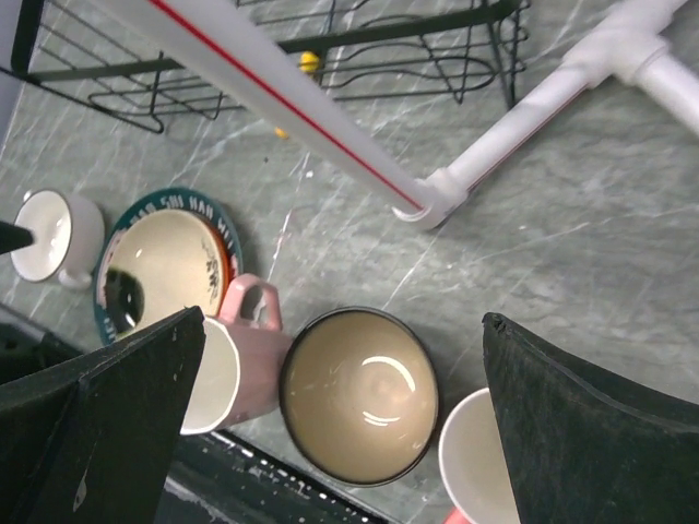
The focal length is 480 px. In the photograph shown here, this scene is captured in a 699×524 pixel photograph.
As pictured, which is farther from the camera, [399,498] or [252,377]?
[399,498]

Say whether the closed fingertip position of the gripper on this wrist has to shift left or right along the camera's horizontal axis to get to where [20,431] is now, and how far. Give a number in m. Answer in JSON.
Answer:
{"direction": "left", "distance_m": 0.046}

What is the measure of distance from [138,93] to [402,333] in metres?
0.457

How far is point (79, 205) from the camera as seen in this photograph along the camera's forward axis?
0.531 meters

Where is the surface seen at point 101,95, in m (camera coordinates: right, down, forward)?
(-0.312, -0.209, 0.596)

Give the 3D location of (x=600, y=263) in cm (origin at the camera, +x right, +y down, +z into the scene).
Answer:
(18.2, 0.1, 33.9)

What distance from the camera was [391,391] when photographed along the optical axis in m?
0.380

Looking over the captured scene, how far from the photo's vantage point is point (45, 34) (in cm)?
68.0

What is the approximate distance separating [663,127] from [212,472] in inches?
18.87

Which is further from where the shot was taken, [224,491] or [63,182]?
[63,182]

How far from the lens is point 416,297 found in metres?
0.394

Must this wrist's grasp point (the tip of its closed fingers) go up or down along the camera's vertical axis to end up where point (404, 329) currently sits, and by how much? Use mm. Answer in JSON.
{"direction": "down", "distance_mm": 28}

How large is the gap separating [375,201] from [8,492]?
37.1 centimetres

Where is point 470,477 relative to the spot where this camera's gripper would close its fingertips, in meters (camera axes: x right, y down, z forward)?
(0.073, 0.107, 0.123)

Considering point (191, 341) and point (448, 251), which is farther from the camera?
point (448, 251)

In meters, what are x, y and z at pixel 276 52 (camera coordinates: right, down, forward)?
(-0.026, -0.074, 0.167)

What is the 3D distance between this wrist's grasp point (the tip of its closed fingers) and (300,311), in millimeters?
293

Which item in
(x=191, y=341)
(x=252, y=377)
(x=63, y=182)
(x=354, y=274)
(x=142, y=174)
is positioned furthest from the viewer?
(x=63, y=182)

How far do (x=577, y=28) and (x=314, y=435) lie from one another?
377mm

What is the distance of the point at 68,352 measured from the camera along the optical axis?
55.9 centimetres

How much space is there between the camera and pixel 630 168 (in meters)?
0.340

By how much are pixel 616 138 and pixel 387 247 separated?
0.640ft

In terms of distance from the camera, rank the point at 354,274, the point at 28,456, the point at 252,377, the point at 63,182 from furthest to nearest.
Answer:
1. the point at 63,182
2. the point at 354,274
3. the point at 252,377
4. the point at 28,456

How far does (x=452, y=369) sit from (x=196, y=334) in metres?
0.270

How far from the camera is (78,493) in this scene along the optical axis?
86 mm

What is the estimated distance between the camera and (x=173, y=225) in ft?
1.664

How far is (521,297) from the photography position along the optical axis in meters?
0.359
